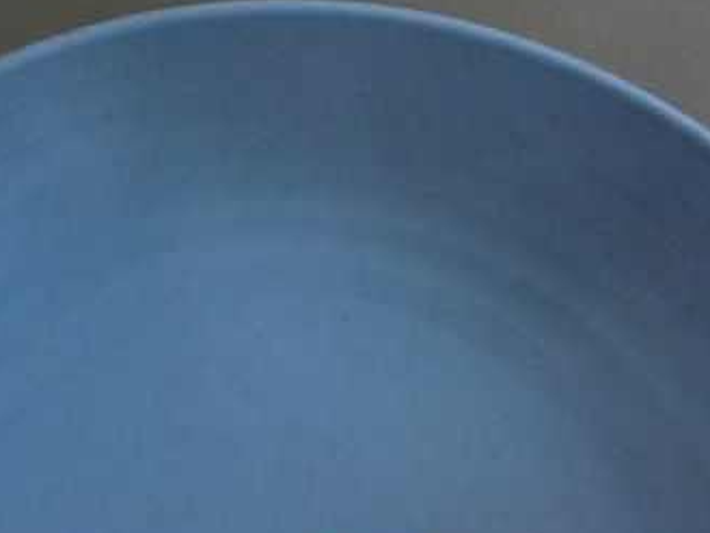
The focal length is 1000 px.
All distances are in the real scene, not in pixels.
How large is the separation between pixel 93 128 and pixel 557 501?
0.105 meters

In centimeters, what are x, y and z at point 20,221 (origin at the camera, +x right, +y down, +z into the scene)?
(-6.0, -0.8, 17.7)

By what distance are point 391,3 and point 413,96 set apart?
0.037m

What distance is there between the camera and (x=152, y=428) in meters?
0.180

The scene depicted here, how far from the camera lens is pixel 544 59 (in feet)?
0.553

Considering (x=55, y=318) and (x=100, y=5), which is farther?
(x=100, y=5)

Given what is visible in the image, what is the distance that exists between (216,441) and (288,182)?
49 millimetres

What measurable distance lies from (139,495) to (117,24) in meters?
0.083

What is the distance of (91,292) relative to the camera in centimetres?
18.2

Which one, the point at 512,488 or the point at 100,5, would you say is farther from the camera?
the point at 100,5

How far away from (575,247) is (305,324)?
51 mm

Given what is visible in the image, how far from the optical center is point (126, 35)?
168 mm

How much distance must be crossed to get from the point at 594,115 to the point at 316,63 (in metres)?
0.049

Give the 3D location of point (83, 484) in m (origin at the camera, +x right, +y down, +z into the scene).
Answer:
(-0.049, 0.039, 0.178)

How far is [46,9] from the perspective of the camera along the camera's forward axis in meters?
0.202

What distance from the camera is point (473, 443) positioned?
18.1 centimetres

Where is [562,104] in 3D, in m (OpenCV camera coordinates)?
(0.035, -0.028, 0.171)

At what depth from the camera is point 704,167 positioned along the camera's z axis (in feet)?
0.553

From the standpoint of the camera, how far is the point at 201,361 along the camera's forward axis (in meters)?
0.183

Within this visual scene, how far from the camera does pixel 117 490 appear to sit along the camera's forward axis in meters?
0.178
